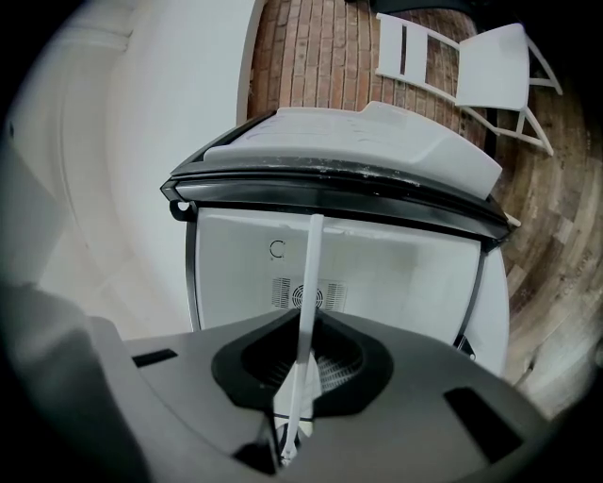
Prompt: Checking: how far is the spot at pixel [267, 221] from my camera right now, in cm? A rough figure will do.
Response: ~17 cm

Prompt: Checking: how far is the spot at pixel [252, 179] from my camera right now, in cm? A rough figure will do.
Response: ~11 cm

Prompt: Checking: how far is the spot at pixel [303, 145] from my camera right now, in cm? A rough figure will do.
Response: ~12 cm

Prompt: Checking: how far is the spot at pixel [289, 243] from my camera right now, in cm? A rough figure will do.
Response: ~36 cm

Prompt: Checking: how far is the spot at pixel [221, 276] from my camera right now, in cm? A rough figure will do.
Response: ~21 cm

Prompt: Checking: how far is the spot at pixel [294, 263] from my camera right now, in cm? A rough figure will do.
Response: ~37 cm

